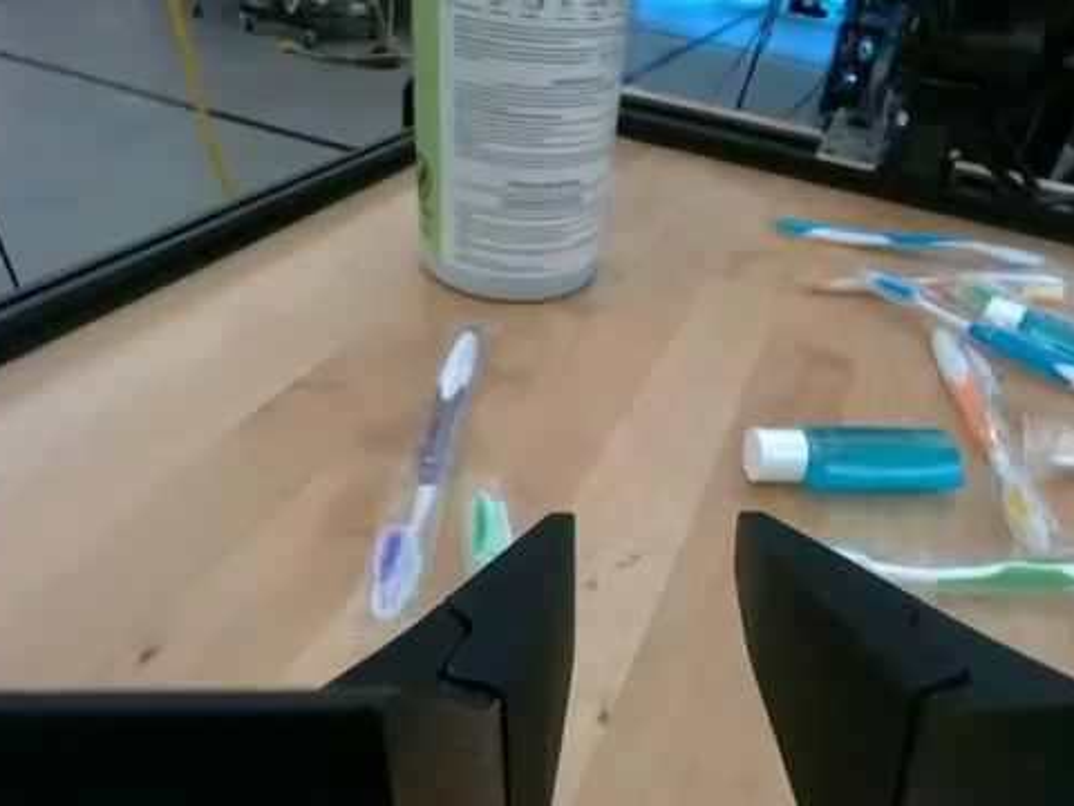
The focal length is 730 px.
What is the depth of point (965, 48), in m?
0.54
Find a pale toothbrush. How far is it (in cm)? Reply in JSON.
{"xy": [965, 370], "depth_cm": 39.2}
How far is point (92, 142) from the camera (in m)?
2.63
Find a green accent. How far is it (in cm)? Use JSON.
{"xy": [432, 48], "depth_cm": 33.9}
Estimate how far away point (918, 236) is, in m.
0.54
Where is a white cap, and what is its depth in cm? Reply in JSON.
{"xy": [775, 446], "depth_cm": 29.8}
